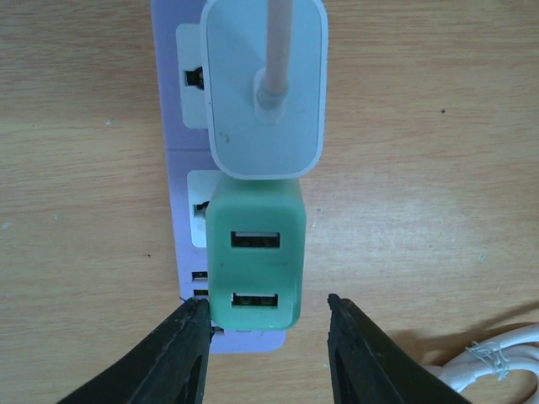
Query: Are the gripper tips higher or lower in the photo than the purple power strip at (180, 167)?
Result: In the photo, the gripper tips appear lower than the purple power strip at (180, 167).
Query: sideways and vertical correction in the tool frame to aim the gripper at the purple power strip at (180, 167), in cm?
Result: The in-plane displacement from the gripper axis to the purple power strip at (180, 167) amounts to 3.4 centimetres to the left and 2.9 centimetres up.
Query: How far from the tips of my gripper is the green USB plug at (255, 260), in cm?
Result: The green USB plug at (255, 260) is 1.9 centimetres away.
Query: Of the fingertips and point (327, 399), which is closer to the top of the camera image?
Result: The fingertips are closer to the top edge than point (327, 399).
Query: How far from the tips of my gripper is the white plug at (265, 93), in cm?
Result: The white plug at (265, 93) is 6.2 centimetres away.
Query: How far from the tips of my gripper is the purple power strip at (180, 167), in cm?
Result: The purple power strip at (180, 167) is 6.3 centimetres away.
